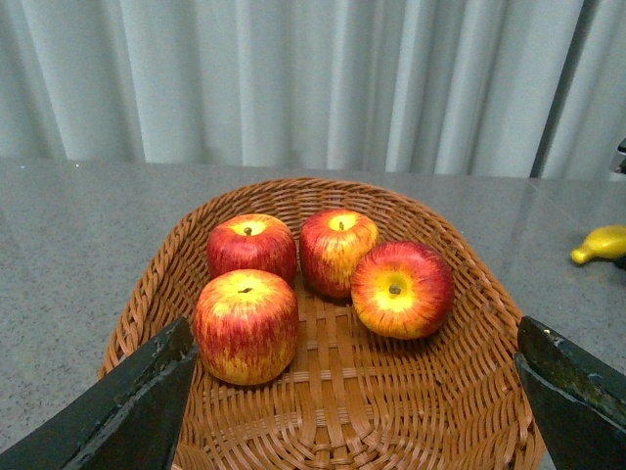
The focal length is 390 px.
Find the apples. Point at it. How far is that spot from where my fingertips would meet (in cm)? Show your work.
Where the fingertips would meet: at (347, 323), depth: about 10.2 cm
Apples: at (246, 324), depth: about 22.7 cm
Ahead = object depth - fingertip depth = 22.7 - 10.2 = 12.5 cm
Right of the fingertips: about -4.7 cm
Down from the fingertips: about 2.7 cm
Straight-line distance = sqrt(ahead^2 + right^2 + down^2) = sqrt(12.5^2 + (-4.7)^2 + 2.7^2) = 13.6 cm
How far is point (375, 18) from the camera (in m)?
0.574
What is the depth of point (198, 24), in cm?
58.7
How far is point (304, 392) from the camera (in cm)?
25.5
